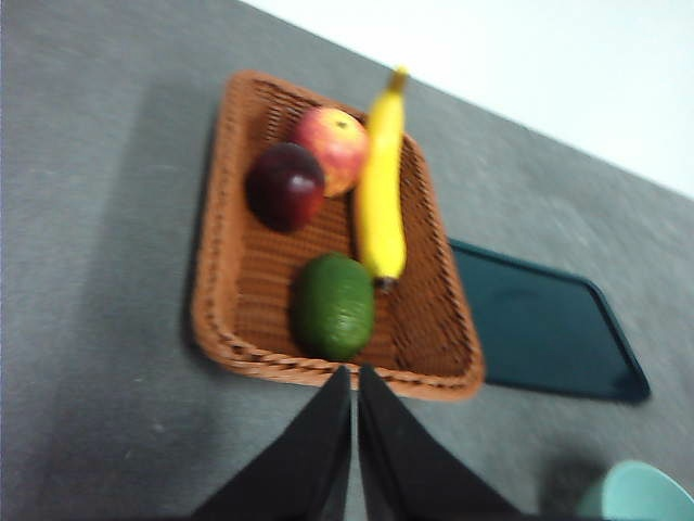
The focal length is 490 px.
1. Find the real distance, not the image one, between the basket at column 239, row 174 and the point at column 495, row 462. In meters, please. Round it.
approx. 0.29 meters
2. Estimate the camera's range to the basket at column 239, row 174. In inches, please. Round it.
approx. 15 inches
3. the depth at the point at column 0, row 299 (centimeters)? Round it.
approx. 28 centimeters
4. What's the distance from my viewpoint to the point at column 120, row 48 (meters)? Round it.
approx. 0.46 meters
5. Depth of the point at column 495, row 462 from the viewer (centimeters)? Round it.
approx. 37 centimeters
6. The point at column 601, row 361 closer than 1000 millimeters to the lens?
yes
